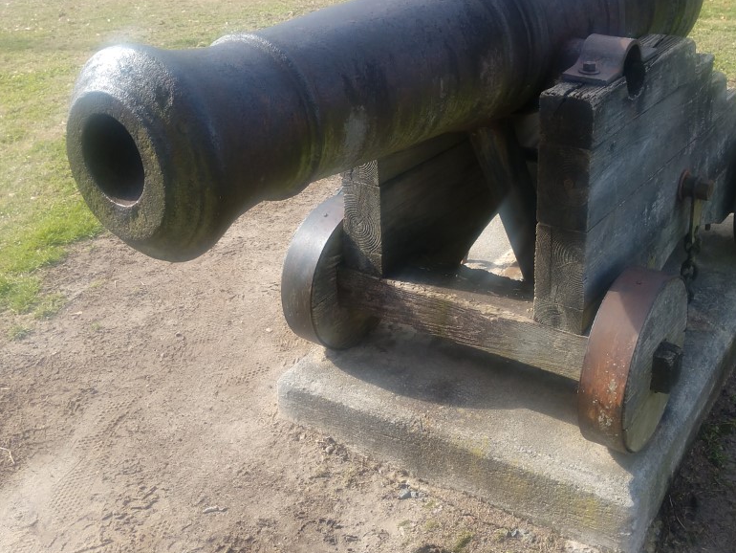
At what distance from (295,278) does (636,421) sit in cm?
130

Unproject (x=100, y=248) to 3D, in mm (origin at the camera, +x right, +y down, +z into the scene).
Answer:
(-1497, -160, 5432)

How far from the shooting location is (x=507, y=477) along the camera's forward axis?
10.6 feet

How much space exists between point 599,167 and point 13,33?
908cm

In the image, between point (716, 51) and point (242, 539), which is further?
point (716, 51)

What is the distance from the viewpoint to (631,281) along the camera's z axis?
3047mm

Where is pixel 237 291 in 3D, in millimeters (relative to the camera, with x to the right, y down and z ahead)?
(-661, 74, 4914)

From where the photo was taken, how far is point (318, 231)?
3575 mm

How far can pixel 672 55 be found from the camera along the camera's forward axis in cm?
328

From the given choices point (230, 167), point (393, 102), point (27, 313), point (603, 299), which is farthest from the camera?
point (27, 313)

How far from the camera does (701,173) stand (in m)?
3.92

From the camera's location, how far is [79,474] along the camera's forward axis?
3608 mm

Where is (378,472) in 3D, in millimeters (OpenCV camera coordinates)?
(37, 709, 3540)

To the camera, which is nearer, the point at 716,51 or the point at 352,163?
the point at 352,163

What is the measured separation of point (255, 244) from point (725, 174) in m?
2.53

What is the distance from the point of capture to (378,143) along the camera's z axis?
2.56 metres

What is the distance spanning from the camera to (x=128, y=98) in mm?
1928

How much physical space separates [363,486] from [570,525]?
0.74 metres

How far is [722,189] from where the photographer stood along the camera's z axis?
4285mm

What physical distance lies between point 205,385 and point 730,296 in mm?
2248

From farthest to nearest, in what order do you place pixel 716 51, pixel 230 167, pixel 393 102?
pixel 716 51, pixel 393 102, pixel 230 167

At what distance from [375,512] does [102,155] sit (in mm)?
1738

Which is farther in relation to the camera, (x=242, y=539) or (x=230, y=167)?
(x=242, y=539)
